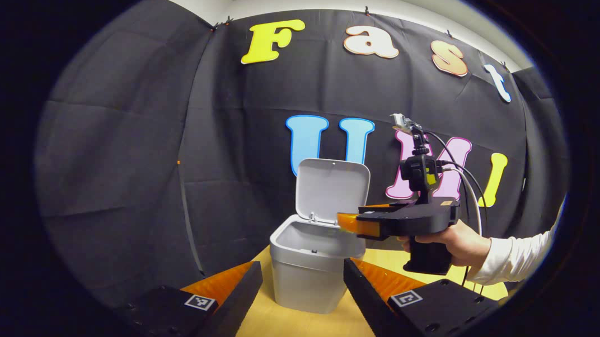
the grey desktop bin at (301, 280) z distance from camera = 0.341 m
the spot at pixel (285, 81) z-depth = 0.667 m
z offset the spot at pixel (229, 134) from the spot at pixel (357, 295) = 0.668 m
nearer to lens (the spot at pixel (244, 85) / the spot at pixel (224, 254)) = the spot at pixel (244, 85)
